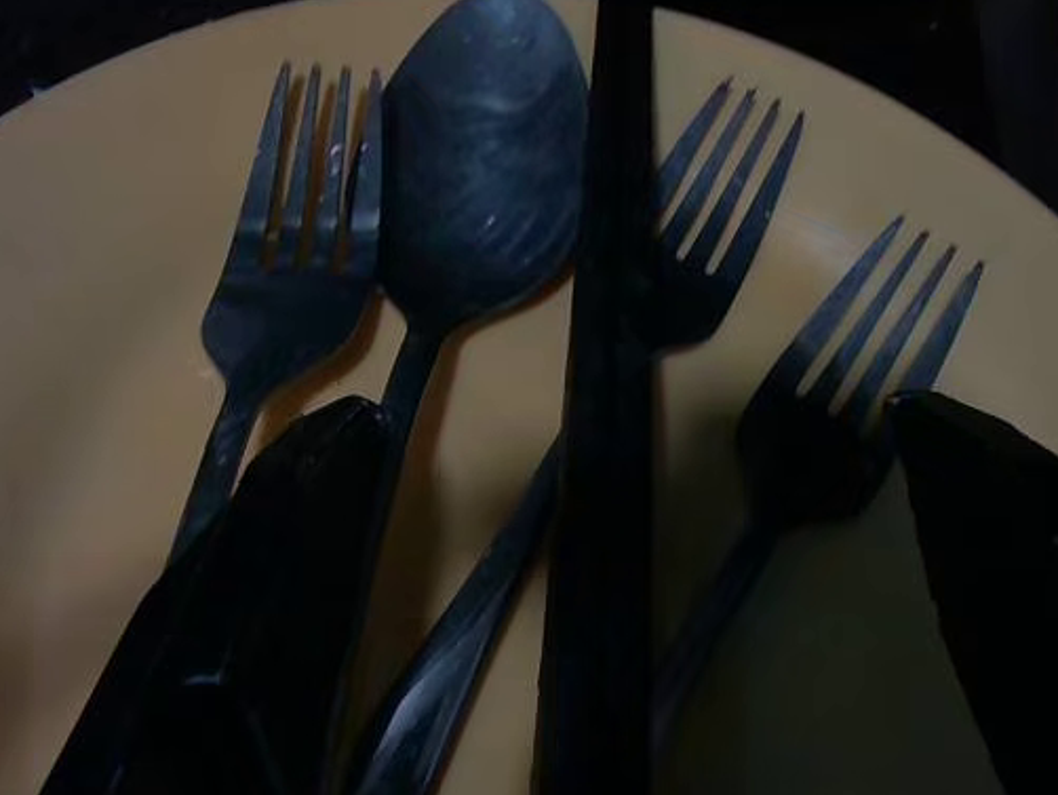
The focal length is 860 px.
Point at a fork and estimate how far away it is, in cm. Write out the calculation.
Location: (289, 302)
Edge pixels: (214, 297), (349, 338)
Span in the image = √((349 - 214)² + (338 - 297)²) = 141 px
True span ≈ 2.1 cm
Distance from the camera = focal length × true span / span in the image = 860 × 2.1 / 141 = 12.8 cm
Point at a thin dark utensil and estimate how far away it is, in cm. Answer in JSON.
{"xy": [412, 730], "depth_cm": 10.0}
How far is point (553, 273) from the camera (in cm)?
13.5
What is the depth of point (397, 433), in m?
0.12
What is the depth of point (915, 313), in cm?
14.3
